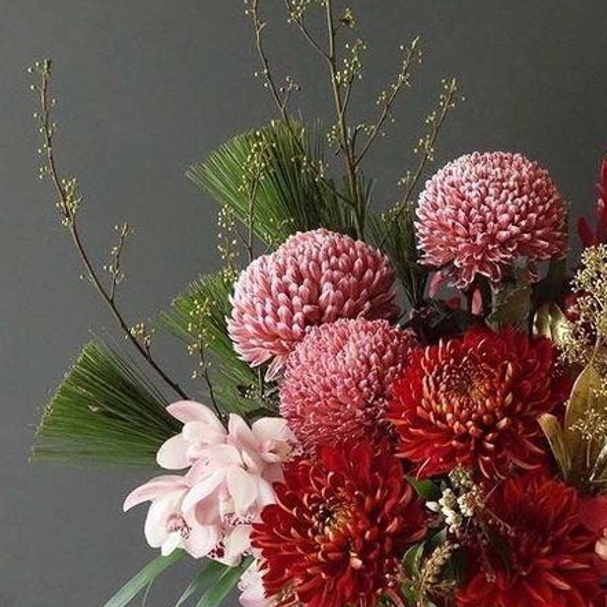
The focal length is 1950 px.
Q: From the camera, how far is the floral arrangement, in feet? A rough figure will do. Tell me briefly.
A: The distance between the lens and the floral arrangement is 4 ft.
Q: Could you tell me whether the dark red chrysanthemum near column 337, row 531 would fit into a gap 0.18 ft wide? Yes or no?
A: No.
